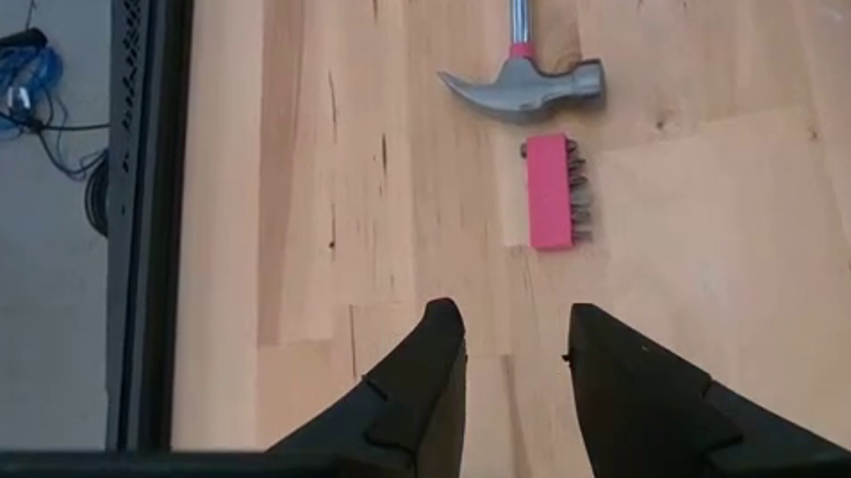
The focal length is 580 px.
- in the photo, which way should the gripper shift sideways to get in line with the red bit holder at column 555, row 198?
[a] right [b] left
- [a] right
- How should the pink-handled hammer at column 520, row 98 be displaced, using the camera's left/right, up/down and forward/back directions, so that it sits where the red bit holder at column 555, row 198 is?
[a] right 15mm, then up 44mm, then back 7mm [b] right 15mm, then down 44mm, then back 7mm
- [b] right 15mm, then down 44mm, then back 7mm
